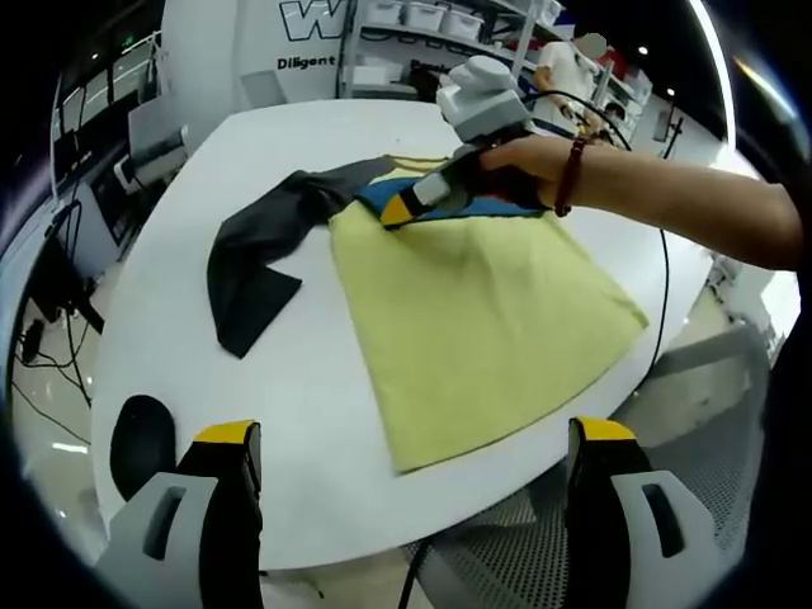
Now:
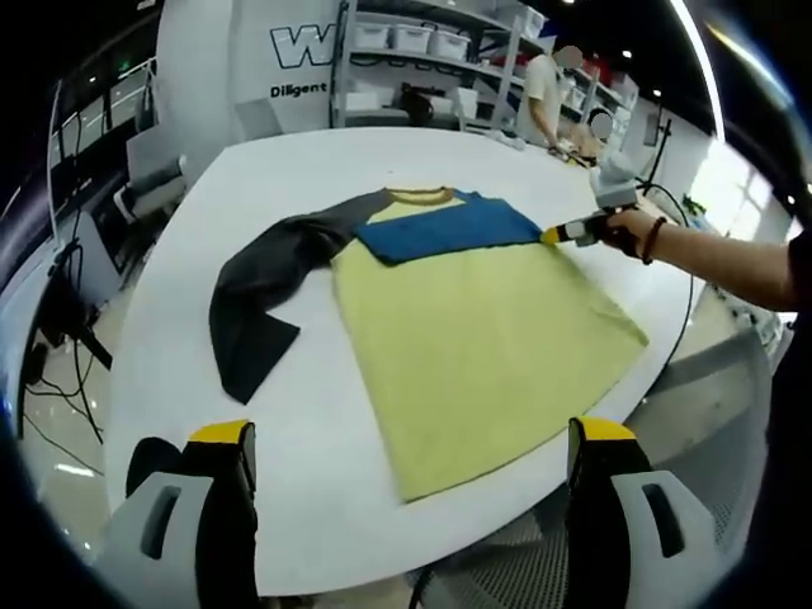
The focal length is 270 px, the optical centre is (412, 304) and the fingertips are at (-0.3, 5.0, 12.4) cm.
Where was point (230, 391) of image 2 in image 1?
[225, 345]
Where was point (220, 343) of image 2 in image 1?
[217, 298]
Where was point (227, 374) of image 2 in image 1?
[223, 328]
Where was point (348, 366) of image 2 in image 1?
[347, 323]
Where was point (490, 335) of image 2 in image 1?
[491, 302]
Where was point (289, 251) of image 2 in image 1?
[291, 208]
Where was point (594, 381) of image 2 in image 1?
[592, 359]
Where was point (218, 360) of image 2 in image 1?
[215, 314]
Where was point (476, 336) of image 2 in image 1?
[476, 302]
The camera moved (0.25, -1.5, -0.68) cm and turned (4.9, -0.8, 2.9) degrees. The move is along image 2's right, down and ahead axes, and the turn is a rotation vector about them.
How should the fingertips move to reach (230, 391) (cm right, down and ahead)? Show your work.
Same point in image 1: (225, 345)
Lens distortion: too large to triangulate
Depth by eye ≈ 18.2 cm
Right of the camera ≈ -15.4 cm
Down from the camera ≈ 7.3 cm
From the fingertips = (right, down, depth) - fingertips = (-15.4, 7.3, 18.2) - (-0.3, 5.0, 12.4) = (-15.1, 2.3, 5.8) cm
Is that point where the fingertips would close? no
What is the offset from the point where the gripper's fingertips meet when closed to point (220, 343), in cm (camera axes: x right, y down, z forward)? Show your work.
Same point in image 1: (217, 298)
Lens distortion: too large to triangulate
Depth by eye ≈ 20.6 cm
Right of the camera ≈ -18.0 cm
Down from the camera ≈ 3.7 cm
From the fingertips = (right, down, depth) - fingertips = (-18.0, 3.7, 20.6) - (-0.3, 5.0, 12.4) = (-17.7, -1.3, 8.2) cm
Is that point where the fingertips would close? no
